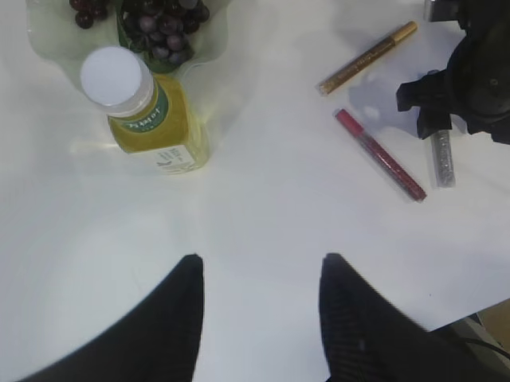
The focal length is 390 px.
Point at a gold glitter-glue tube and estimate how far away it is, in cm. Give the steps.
Location: (376, 52)
Endpoints: (320, 91), (416, 24)
Size in the image = √((416 - 320)² + (91 - 24)²) = 117 px
True size ≈ 13.0 cm
Depth = focal length · true size / size in the image = 390 · 13.0 / 117 = 43.3 cm
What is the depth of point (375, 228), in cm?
42.4
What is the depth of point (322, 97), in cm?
44.4
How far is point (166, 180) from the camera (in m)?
0.435
